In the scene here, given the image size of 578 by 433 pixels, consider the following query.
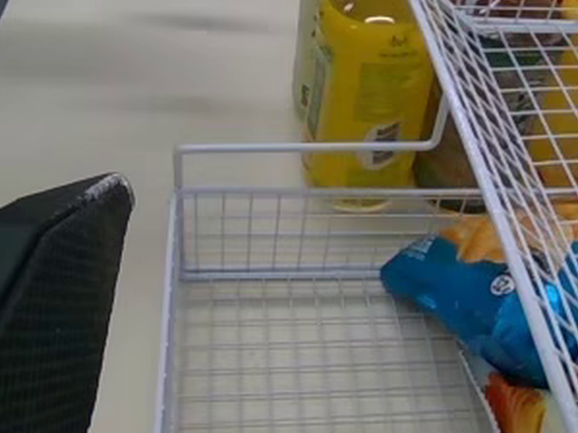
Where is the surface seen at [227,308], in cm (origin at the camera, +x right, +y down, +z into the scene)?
(-2.8, 4.1, 36.0)

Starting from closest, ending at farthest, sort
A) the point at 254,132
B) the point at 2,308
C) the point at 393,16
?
1. the point at 2,308
2. the point at 393,16
3. the point at 254,132

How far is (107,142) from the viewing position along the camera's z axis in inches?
16.97

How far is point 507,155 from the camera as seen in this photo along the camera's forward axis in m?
0.210

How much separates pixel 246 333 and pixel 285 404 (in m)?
0.040

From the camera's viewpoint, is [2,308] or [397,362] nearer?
[2,308]

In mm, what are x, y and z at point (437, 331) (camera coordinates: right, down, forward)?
(68, 52, 351)

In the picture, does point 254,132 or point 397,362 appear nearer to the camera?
point 397,362

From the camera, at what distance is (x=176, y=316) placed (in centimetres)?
35.5

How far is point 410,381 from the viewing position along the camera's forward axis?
332 millimetres

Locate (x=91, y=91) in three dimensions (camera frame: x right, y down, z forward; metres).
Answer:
(-0.119, -0.076, 0.461)

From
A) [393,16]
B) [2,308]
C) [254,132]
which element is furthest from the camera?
[254,132]

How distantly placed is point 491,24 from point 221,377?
7.23 inches

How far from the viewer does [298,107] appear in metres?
0.457

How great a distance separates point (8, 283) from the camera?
0.228 ft

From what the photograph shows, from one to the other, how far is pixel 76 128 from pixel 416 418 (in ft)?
0.816

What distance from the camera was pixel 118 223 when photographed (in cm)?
10.0

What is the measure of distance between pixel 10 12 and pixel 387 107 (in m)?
0.304

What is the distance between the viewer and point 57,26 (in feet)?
1.676

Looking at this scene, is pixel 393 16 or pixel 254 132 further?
pixel 254 132

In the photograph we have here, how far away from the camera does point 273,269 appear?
373 mm

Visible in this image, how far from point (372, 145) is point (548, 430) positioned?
13.5cm
